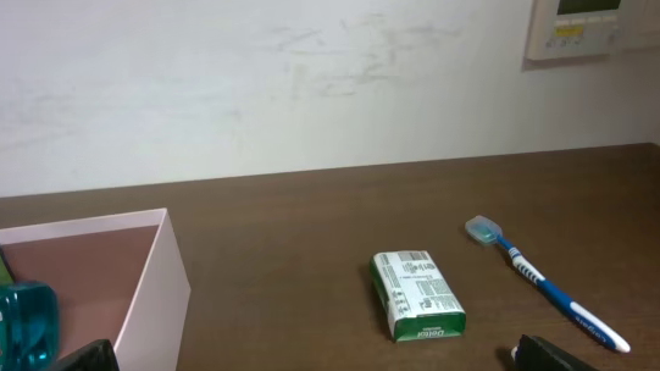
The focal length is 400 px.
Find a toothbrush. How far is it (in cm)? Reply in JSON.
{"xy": [484, 231], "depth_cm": 42.0}
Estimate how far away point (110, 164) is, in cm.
61.3
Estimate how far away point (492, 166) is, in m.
0.592
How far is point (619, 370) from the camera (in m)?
0.276
